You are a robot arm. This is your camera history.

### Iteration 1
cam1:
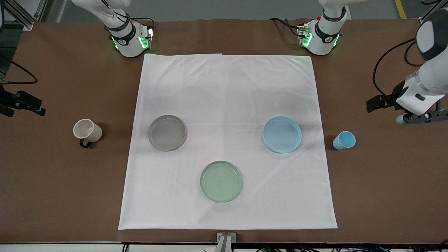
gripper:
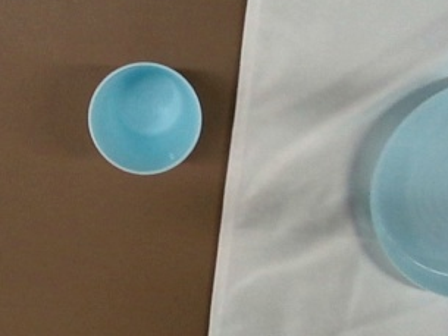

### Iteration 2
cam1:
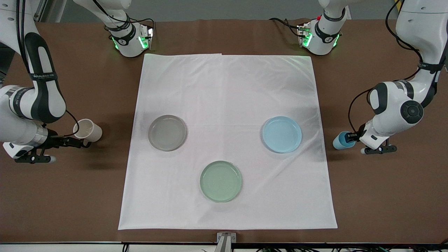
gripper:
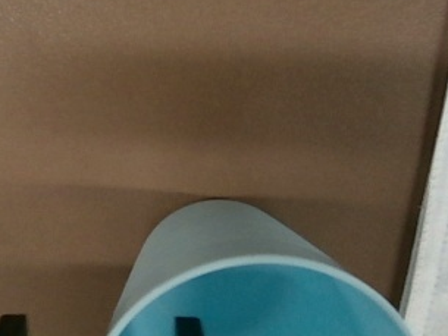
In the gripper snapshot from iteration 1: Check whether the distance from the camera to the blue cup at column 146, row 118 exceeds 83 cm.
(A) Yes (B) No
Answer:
(B) No
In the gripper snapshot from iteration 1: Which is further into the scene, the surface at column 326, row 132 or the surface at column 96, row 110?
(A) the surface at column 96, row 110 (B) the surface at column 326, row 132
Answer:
(B) the surface at column 326, row 132
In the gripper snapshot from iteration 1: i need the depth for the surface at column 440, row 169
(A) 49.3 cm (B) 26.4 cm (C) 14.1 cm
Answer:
(A) 49.3 cm
